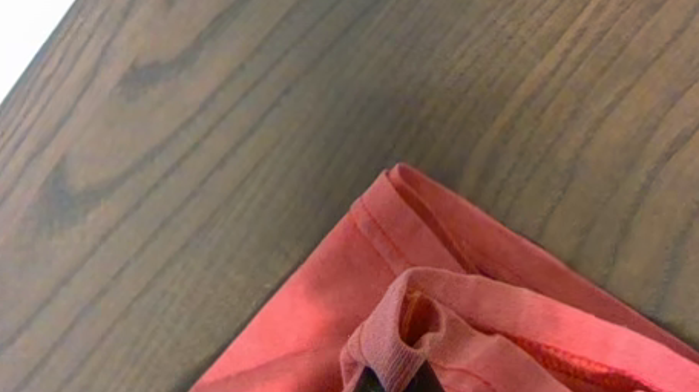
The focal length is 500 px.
Measured from the camera, the surface at (190,81) is 24 centimetres away.
The actual distance between the surface at (555,319) and the surface at (580,9) is close to 11 centimetres.
The Euclidean distance from the surface at (190,81) to the surface at (606,340) measures 20 centimetres.
Checking the surface at (526,299) against the surface at (204,311), the farther from the camera turns out to be the surface at (204,311).
